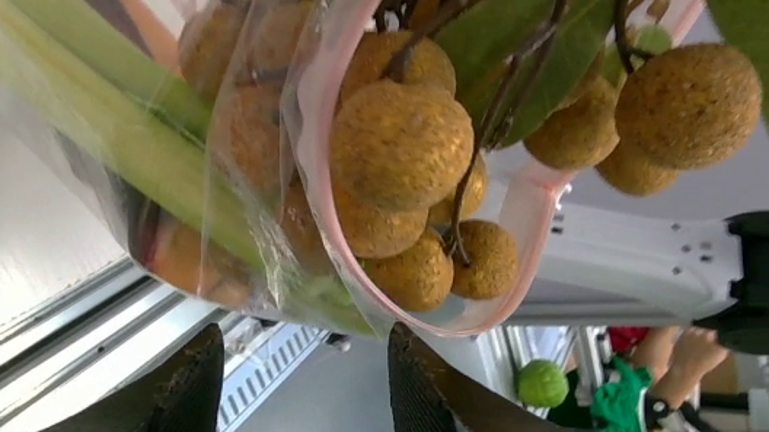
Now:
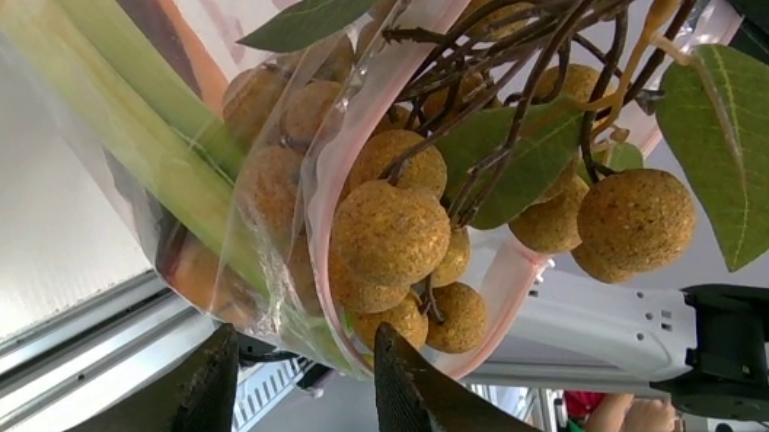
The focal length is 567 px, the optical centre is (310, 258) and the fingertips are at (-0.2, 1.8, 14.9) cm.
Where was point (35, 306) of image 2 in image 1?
[44, 284]
